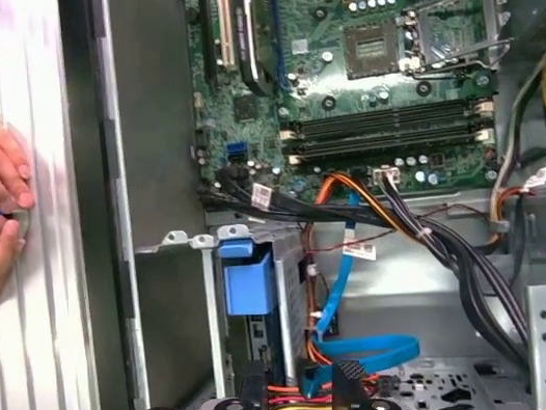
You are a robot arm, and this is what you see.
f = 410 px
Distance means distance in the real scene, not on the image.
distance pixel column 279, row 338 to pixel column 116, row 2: 21.8 centimeters
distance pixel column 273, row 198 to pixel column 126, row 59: 12.9 centimeters
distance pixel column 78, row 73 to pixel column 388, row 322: 29.9 centimeters
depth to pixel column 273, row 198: 28.9 centimeters
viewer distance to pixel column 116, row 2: 24.5 centimeters
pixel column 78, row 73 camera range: 22.3 centimeters
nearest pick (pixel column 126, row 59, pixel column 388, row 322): Pixel column 126, row 59
